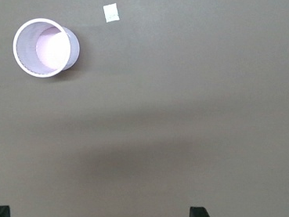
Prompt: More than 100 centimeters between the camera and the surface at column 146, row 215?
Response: no

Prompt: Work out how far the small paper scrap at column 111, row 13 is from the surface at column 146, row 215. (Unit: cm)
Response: ~40.3 centimeters

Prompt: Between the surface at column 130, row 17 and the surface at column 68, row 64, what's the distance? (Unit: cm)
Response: ~14.3 centimeters

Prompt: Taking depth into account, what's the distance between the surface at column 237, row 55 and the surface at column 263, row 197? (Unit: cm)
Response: ~28.7 centimeters

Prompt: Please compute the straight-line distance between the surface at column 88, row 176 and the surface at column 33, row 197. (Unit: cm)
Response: ~12.4 centimeters

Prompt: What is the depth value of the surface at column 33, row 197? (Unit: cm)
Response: ~60.9 centimeters

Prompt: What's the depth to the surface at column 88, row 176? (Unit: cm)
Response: ~60.4 centimeters

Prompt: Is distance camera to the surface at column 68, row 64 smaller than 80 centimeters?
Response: yes

